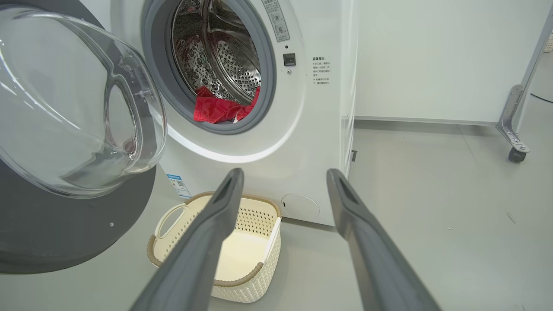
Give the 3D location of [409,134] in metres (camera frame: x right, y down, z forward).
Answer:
(0.635, -0.175, 1.011)

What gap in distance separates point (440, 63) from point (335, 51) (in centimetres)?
70.5

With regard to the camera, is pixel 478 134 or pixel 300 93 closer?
pixel 300 93

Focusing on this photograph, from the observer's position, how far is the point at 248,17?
0.376 m

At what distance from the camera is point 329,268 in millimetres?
549

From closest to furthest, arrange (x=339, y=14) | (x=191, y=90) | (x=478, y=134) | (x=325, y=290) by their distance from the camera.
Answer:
(x=339, y=14) → (x=325, y=290) → (x=191, y=90) → (x=478, y=134)

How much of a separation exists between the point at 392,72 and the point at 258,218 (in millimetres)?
784

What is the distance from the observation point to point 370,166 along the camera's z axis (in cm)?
86.6

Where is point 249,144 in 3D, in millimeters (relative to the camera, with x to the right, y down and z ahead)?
(-70, -67, 553)

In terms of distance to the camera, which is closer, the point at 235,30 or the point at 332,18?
the point at 332,18

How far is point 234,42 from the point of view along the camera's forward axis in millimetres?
751

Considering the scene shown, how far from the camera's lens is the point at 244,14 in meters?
0.374

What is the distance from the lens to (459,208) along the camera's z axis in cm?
63.6

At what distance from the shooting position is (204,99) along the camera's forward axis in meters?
0.612

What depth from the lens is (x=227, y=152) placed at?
1.949 ft

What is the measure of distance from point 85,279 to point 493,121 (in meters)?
1.565

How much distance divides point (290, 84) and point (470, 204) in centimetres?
67.3

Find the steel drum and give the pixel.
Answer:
(233, 73)
